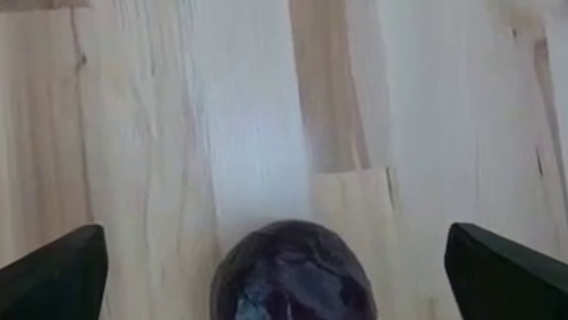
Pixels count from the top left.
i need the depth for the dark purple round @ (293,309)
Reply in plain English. The camera sees the dark purple round @ (293,309) at a depth of 7.0 inches.
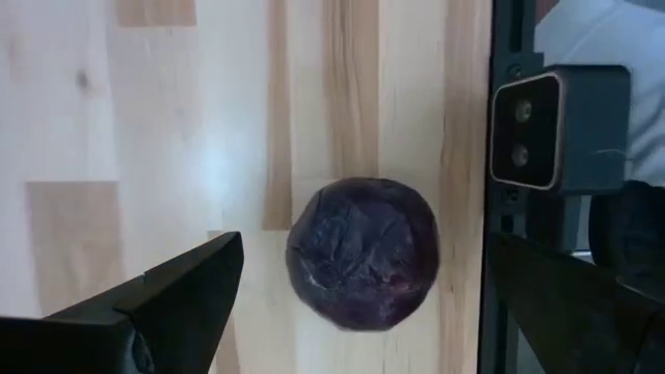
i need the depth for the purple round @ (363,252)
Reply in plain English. The camera sees the purple round @ (363,252) at a depth of 4.7 inches.
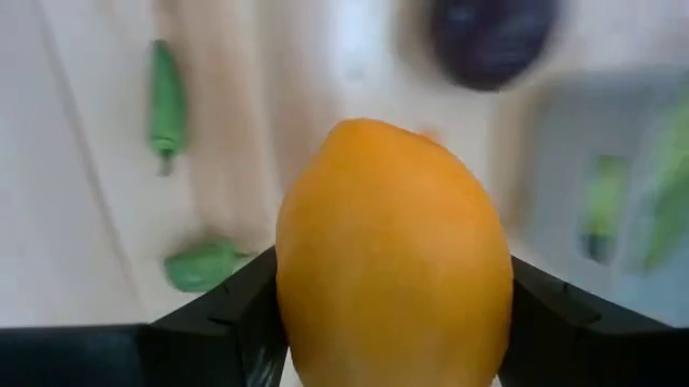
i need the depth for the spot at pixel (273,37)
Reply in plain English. The camera sees the spot at pixel (273,37) at a depth of 6.8 inches.
